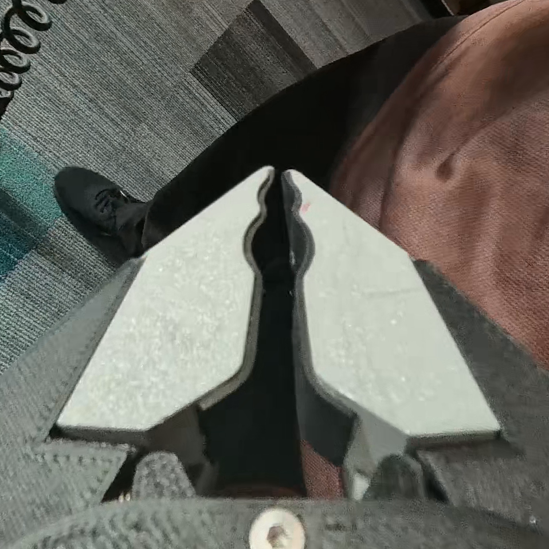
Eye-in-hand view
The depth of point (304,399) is 7.8 centimeters.
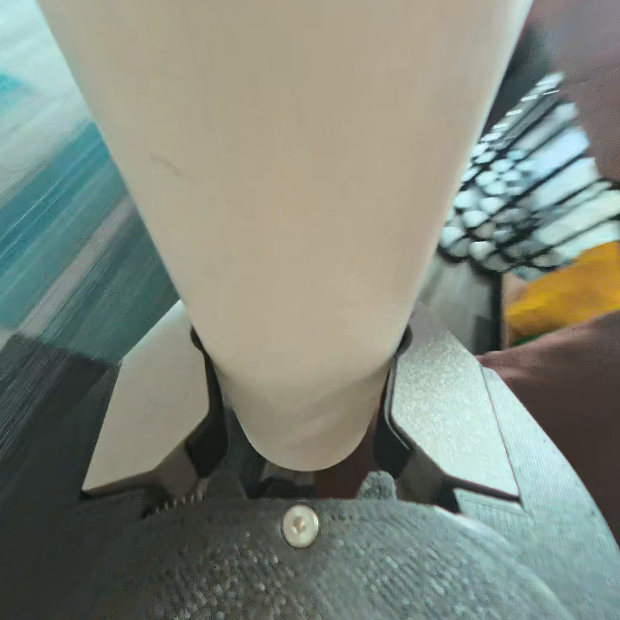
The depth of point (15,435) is 84.1 centimeters.
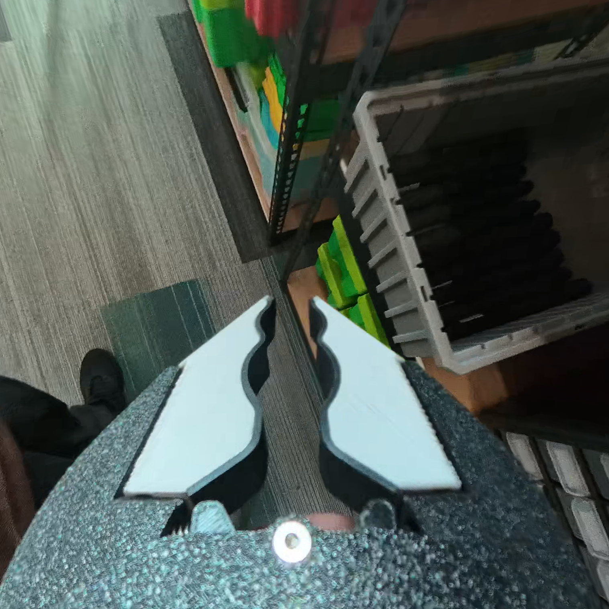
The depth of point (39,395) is 43.0 centimeters.
